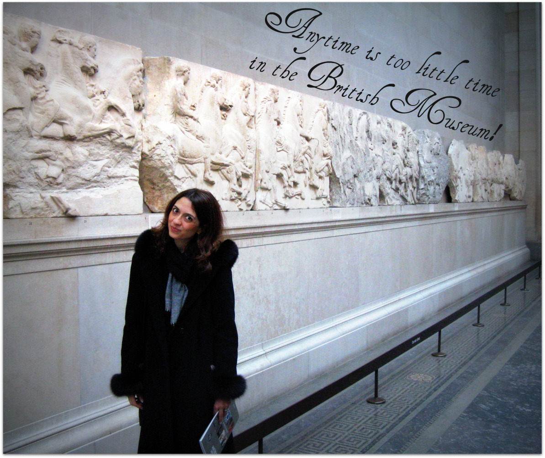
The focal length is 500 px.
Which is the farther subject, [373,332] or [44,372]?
[373,332]

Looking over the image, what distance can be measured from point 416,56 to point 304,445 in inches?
267

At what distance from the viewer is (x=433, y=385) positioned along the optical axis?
524 cm

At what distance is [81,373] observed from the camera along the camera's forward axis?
10.6 feet

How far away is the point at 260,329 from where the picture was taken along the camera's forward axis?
4.73 metres

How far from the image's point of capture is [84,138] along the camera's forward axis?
3.12 m

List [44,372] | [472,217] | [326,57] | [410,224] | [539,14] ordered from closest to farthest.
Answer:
[44,372]
[326,57]
[410,224]
[472,217]
[539,14]

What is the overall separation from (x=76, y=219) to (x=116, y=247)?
14.5 inches

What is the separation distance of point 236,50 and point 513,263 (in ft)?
36.4

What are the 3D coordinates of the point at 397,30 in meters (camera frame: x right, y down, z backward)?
(1.92, -3.04, -7.69)

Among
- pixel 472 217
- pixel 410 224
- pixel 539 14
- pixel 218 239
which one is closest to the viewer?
pixel 218 239

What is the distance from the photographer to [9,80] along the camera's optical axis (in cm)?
274

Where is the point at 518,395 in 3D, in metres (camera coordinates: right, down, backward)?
(2.46, 1.67, -5.01)

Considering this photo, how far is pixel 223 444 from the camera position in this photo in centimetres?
230

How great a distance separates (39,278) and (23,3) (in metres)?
1.64

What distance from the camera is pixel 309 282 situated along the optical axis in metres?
5.43

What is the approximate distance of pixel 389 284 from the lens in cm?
719

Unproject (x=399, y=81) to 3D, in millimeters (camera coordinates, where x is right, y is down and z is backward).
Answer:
(1992, -2313, -7836)

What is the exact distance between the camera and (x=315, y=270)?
5.52m

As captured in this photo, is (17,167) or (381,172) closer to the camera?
(17,167)

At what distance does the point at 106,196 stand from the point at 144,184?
42 cm

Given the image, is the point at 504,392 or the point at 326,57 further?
the point at 326,57

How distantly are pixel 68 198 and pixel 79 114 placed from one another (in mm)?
521
